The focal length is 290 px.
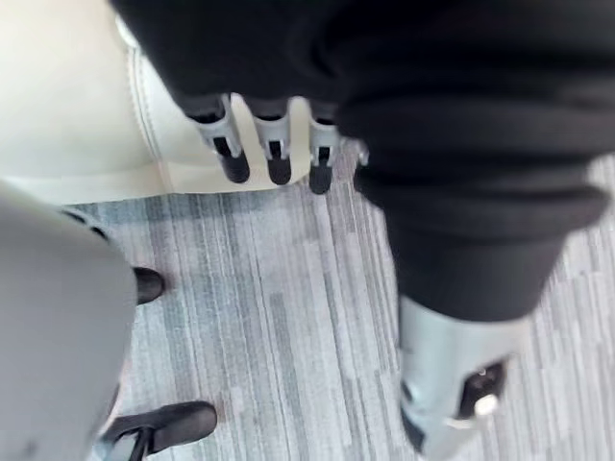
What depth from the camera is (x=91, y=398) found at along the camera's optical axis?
6.16 inches

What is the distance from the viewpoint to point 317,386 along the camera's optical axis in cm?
60.2

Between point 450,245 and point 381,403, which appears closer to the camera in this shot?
point 450,245

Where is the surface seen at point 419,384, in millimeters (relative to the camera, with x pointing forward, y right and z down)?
(92, 33, 46)

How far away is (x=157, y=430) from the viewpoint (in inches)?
19.18

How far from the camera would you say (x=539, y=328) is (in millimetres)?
860

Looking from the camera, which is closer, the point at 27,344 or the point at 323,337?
the point at 27,344

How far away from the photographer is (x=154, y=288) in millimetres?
509

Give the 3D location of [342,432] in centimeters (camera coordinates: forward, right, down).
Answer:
(61.6, 5.8, 40.9)

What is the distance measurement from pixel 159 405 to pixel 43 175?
426mm

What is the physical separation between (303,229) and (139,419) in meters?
0.44

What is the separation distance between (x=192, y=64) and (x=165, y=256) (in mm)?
526

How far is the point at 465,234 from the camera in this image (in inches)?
2.58

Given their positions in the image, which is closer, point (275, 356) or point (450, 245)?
point (450, 245)

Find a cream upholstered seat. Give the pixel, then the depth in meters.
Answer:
(68,97), 0.192 meters

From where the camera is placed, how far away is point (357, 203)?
0.66 m

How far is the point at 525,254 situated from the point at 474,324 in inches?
0.86

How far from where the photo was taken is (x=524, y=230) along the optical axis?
6.2 cm
